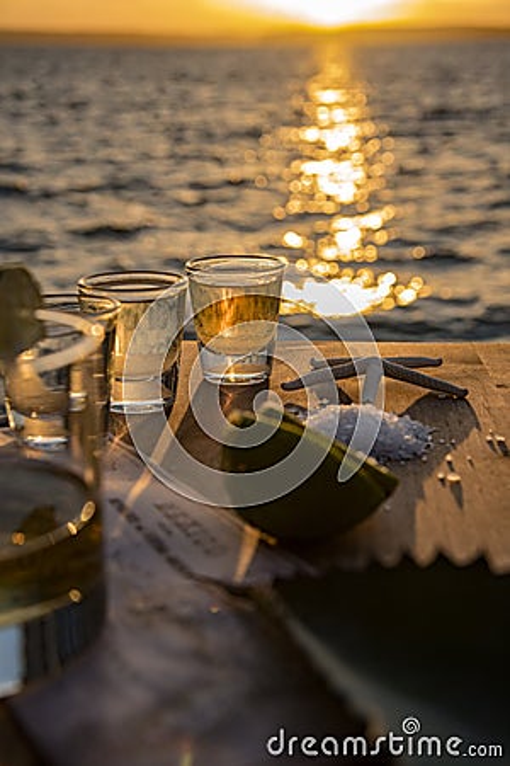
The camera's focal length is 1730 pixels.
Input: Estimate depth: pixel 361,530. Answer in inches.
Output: 24.8 in
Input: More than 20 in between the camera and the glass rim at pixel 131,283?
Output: yes
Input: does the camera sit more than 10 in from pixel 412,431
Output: yes
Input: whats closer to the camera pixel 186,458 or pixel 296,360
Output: pixel 186,458
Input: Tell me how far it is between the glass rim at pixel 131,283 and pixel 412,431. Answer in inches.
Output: 5.9 in
